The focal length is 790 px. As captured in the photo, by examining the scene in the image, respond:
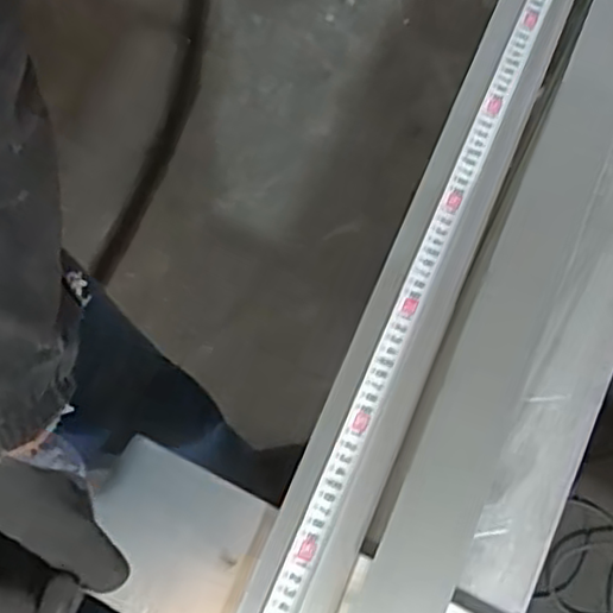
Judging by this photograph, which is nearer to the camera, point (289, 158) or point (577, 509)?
point (577, 509)

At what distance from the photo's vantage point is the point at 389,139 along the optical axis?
4.745ft

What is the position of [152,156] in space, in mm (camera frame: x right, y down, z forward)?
(-286, -286, 1548)

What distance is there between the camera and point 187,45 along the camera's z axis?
160.0 cm

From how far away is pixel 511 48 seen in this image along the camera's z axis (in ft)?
2.264

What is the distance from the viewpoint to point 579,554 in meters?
1.144

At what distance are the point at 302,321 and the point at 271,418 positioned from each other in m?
0.176

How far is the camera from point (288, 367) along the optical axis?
54.05 inches

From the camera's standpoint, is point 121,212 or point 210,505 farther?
point 121,212

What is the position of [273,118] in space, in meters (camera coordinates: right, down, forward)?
(-0.058, -0.362, 1.534)

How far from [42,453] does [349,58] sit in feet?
4.192

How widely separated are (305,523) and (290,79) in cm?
115.6

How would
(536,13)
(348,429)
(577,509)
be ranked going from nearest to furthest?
(348,429) → (536,13) → (577,509)

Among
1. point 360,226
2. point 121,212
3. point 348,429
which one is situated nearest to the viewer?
point 348,429

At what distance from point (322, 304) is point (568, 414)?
0.778 metres

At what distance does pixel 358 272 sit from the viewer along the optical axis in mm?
1374

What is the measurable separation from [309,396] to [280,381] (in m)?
0.056

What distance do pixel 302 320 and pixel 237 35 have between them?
0.607 meters

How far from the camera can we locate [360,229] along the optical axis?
139.3 centimetres

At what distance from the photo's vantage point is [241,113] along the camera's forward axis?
1554 millimetres

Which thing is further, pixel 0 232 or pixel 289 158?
pixel 289 158

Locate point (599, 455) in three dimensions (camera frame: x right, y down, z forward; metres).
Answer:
(0.469, 0.239, 1.206)

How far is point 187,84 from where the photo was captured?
1.572 meters
